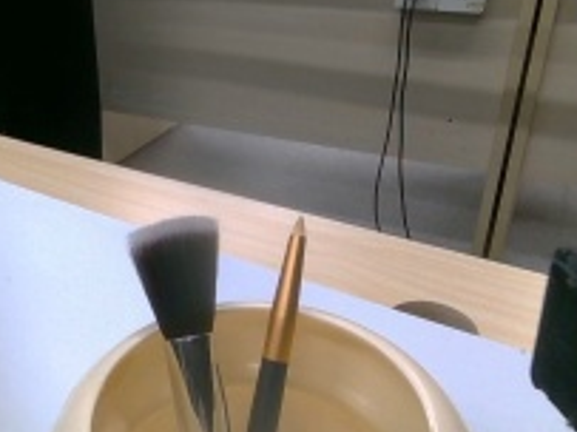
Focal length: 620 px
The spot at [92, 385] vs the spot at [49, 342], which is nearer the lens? spot at [92, 385]
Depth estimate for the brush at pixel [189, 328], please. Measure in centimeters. 16
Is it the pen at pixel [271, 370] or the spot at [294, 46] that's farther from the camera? spot at [294, 46]
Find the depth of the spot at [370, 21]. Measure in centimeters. 138
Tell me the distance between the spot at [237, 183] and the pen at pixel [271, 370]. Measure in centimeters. 175
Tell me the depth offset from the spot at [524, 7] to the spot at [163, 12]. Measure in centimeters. 32
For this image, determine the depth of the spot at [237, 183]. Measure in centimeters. 190
